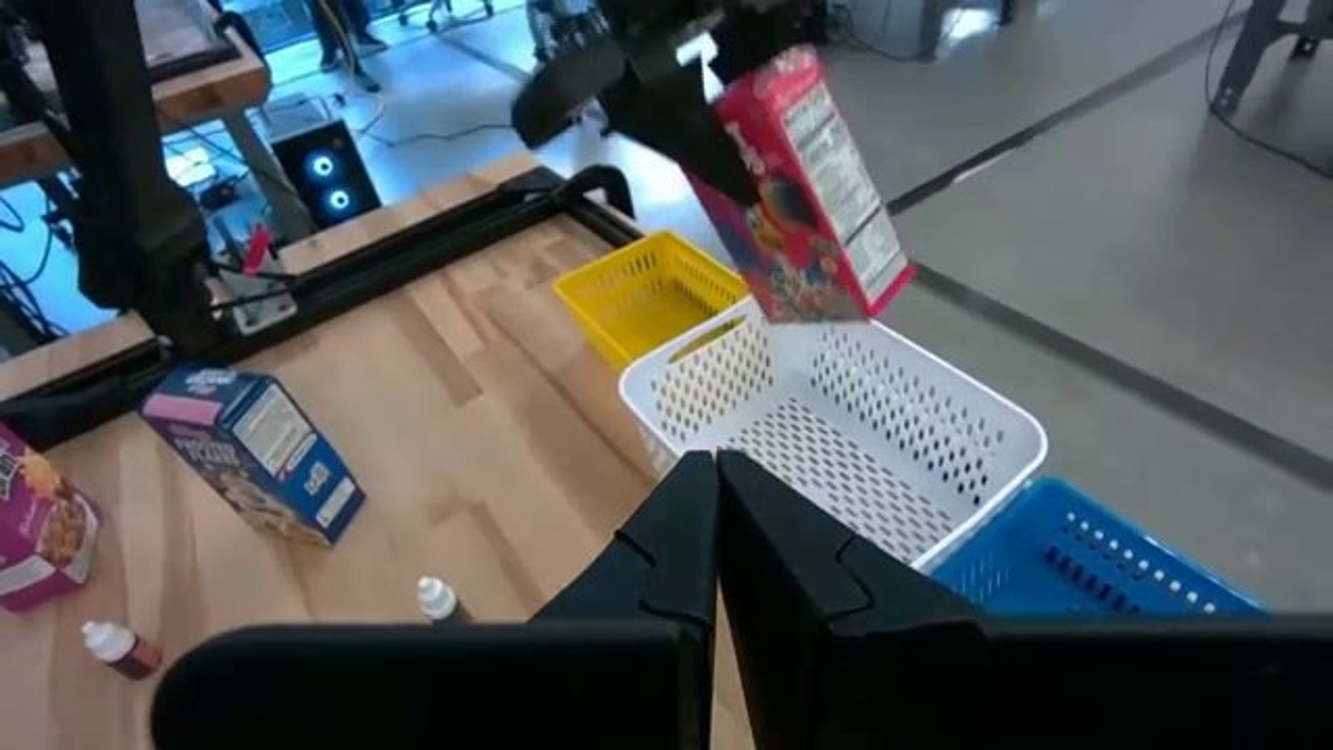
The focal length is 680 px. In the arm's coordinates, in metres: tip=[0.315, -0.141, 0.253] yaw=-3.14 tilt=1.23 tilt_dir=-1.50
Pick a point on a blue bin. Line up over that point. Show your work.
Blue bin: at (1057, 559)
Where the gripper would land: below the picture
Offset right in the picture: about 0.152 m
Offset up in the picture: about 0.135 m
Picture right, in the arm's axes = (cos(yaw), sin(yaw)) = (cos(-3.14), sin(-3.14)) = (-1.000, -0.002)
Picture up, in the arm's axes = (-sin(yaw), cos(yaw)) = (0.002, -1.000)
Move = offset right * picture right + offset up * picture up = 0.152 * (-1.000, -0.002) + 0.135 * (0.002, -1.000) = (-0.152, -0.135) m
Goal = tip + move = (0.315, -0.141) + (-0.152, -0.135) = (0.163, -0.276) m
Length of the move = sqrt((-0.152)^2 + (-0.135)^2) = 0.203 m
Lined up before the move (within 0.02 m)? 0.203 >= 0.02, so no
